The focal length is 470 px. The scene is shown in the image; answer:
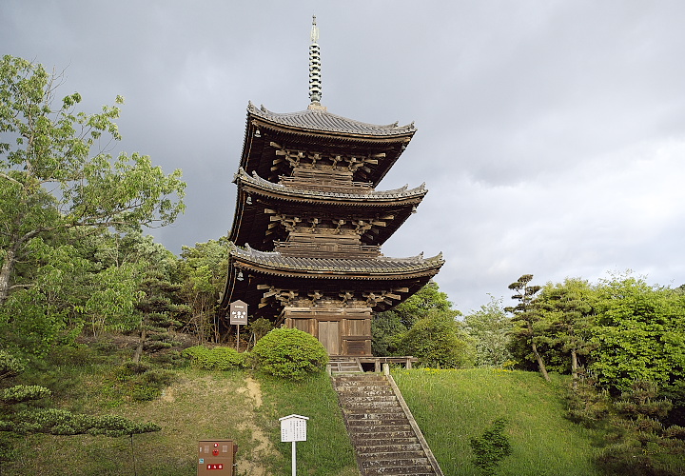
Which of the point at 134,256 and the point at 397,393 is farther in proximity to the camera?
the point at 134,256

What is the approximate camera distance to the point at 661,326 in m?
17.8

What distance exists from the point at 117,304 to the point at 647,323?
755 inches

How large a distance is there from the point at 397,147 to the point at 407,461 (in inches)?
574

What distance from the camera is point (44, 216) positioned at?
13.2m

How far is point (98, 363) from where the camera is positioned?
18.0 meters

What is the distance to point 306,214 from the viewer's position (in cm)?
2139

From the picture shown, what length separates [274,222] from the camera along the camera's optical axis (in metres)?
21.6

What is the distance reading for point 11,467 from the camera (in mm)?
12219

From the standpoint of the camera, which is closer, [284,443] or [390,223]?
[284,443]

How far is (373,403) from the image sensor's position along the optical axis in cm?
1662

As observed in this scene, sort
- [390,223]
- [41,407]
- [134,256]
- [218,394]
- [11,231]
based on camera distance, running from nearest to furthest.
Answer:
1. [41,407]
2. [11,231]
3. [218,394]
4. [390,223]
5. [134,256]

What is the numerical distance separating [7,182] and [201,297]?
2677 centimetres

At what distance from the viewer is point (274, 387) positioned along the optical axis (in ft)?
55.2

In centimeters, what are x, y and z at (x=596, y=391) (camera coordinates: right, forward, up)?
(1021, 1878, -616)

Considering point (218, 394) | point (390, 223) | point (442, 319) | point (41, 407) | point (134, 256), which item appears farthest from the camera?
point (134, 256)

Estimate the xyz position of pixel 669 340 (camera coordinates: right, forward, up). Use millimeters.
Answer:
(12201, 17484, -3818)

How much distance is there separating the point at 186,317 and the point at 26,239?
26.0 metres

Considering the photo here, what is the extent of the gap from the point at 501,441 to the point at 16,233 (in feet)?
48.0

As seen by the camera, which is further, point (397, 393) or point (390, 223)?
point (390, 223)

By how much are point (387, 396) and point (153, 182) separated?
1101cm

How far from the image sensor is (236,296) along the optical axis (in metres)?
22.4

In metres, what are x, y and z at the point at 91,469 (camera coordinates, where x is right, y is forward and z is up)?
(-6.66, 12.45, -6.16)
